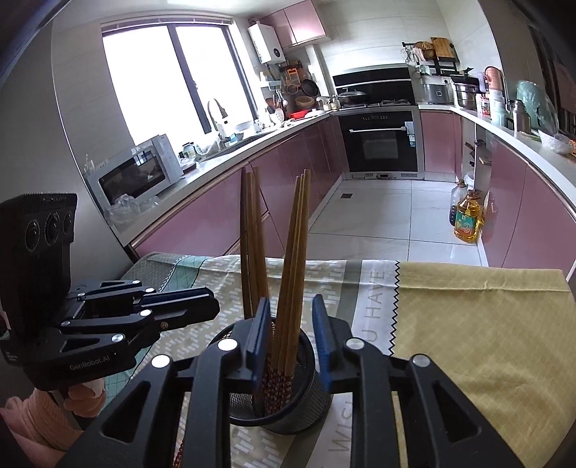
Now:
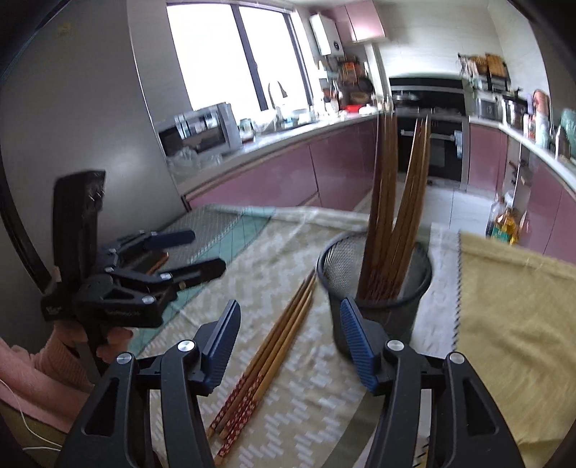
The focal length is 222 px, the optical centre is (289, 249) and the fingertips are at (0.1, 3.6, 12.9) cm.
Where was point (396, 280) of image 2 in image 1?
[286, 369]
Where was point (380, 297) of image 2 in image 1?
[273, 400]
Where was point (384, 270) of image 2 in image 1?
[273, 357]
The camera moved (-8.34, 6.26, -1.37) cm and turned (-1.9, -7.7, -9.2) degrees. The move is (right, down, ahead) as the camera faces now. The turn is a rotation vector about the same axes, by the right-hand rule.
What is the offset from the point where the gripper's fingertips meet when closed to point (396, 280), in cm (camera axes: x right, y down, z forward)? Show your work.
Match in image 1: (286, 369)
Lens distortion: too large to triangulate
Depth by eye ≈ 16.2 cm
Right of the camera ≈ 8.6 cm
Down from the camera ≈ 2.5 cm
Offset = (right, down, depth) - fingertips = (8.6, 2.5, 16.2) - (0.1, 3.6, 12.9) = (8.5, -1.1, 3.3) cm
If I closed now, would that point be between the fingertips? no
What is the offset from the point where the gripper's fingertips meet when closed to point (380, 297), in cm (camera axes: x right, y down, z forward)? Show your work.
Match in image 1: (273, 400)
Lens distortion: too large to triangulate
Depth by eye ≈ 17.0 cm
Right of the camera ≈ 7.6 cm
Down from the camera ≈ 4.0 cm
Offset = (right, down, depth) - fingertips = (7.6, 4.0, 17.0) - (0.1, 3.6, 12.9) = (7.5, 0.4, 4.1) cm
If I closed now, would that point be between the fingertips? no
